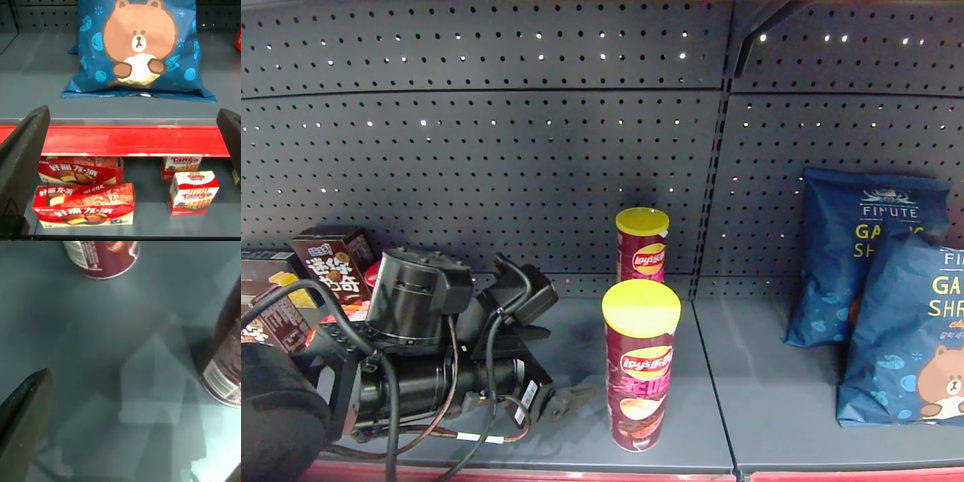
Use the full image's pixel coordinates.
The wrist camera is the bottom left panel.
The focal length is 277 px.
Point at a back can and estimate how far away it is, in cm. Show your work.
Pixel: (103, 253)
Edges: (70, 260), (137, 260)
Apparent size = 137 - 70 = 67 px
True size: about 5.9 cm
Depth = focal length * true size / apparent size = 277 * 5.9 / 67 = 24.4 cm
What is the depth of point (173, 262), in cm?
25.6
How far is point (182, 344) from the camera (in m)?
0.233
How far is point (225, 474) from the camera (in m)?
0.204
